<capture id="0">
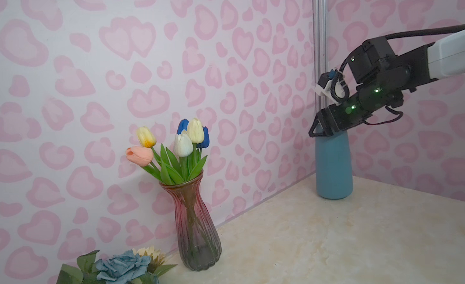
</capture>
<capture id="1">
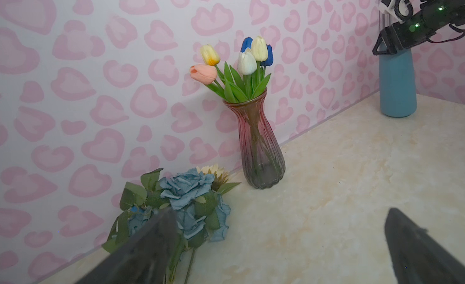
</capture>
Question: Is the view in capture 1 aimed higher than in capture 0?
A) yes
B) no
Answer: B

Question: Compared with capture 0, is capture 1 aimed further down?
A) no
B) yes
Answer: B

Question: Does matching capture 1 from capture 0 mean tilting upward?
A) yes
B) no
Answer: B

